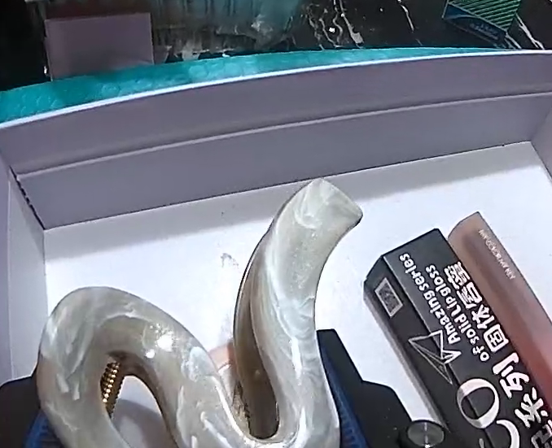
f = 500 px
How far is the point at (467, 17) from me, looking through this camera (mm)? Around 268 millimetres
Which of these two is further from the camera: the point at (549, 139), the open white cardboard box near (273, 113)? The point at (549, 139)
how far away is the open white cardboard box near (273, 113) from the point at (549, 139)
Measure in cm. Around 13.5 centimetres
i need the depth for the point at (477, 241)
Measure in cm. Around 17.0 centimetres
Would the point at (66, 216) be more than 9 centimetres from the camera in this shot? Yes
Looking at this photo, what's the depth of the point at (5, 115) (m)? Around 0.193 metres
